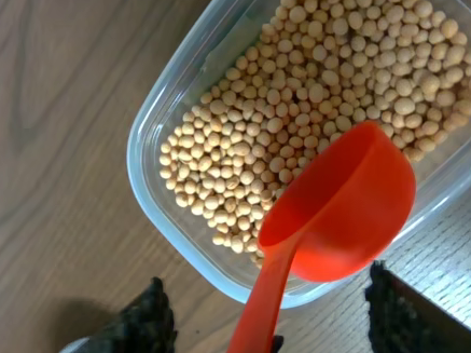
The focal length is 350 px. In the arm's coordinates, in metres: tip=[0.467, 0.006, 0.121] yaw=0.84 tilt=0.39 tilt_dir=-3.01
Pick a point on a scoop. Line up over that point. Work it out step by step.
Scoop: at (334, 220)
Going straight down, the gripper lands at: (322, 204)
Offset right in the picture: about 0.017 m
Offset up in the picture: about 0.021 m, after correcting for the viewing angle (in raw pixels, the point is below the landing spot)
Picture right, in the arm's axes = (cos(yaw), sin(yaw)) = (cos(0.84), sin(0.84)) = (0.667, 0.745)
Picture up, in the arm's axes = (-sin(yaw), cos(yaw)) = (-0.745, 0.667)
Move = offset right * picture right + offset up * picture up = 0.017 * (0.667, 0.745) + 0.021 * (-0.745, 0.667) = (-0.004, 0.027) m
New position = tip + move = (0.467, 0.006) + (-0.004, 0.027) = (0.463, 0.033) m
Length of the move = sqrt((-0.004)^2 + 0.027^2) = 0.027 m
Lined up already (within 0.02 m)? 0.027 >= 0.02, so no
